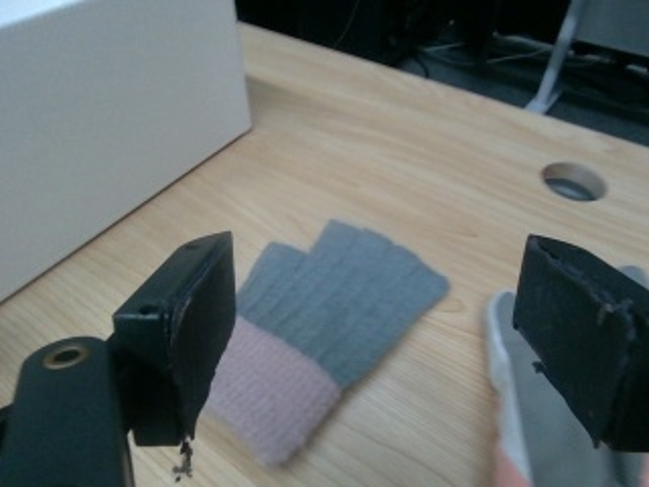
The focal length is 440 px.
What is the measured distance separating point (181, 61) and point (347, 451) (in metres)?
0.270

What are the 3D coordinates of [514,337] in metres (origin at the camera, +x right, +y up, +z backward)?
(0.099, -0.049, -0.227)

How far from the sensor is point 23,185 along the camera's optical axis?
0.254m

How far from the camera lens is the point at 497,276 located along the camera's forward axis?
285 millimetres

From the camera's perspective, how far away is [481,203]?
1.091 ft

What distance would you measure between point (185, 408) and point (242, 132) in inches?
13.47

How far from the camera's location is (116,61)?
26.7 cm

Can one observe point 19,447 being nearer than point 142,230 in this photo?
Yes

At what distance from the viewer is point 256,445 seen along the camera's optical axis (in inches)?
8.04

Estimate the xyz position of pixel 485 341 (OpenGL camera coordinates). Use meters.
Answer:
(0.093, -0.057, -0.252)

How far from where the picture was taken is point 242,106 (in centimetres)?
37.5

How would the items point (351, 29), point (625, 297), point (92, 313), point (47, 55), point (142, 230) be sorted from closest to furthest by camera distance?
point (625, 297), point (47, 55), point (92, 313), point (142, 230), point (351, 29)

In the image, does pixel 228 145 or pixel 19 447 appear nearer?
pixel 19 447

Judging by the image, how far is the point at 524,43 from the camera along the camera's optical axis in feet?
6.001

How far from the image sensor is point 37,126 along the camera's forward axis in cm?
24.6

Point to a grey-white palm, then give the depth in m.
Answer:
(532, 416), 0.190 m

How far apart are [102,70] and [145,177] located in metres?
0.082

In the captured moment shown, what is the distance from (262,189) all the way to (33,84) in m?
0.160

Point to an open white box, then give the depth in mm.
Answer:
[55, 132], 256 mm
